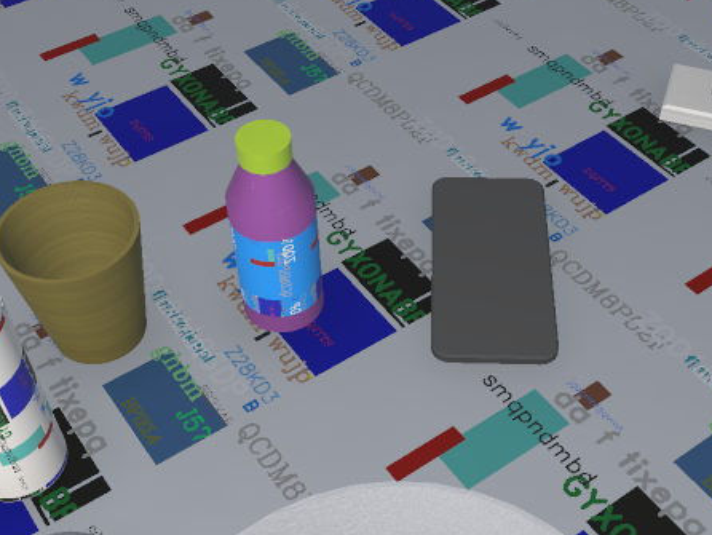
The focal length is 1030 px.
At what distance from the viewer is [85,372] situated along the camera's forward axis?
62.3cm

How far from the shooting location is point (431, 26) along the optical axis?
85.8 cm

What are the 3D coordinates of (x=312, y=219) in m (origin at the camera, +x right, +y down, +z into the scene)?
(-0.025, -0.027, 0.591)

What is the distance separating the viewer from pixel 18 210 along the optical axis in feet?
1.97

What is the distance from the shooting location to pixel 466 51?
32.80 inches

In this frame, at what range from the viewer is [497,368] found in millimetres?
616

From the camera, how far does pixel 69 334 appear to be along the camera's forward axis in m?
0.60

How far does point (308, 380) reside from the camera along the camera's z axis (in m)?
0.61

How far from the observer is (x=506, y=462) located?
1.872ft

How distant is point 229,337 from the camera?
2.094 feet
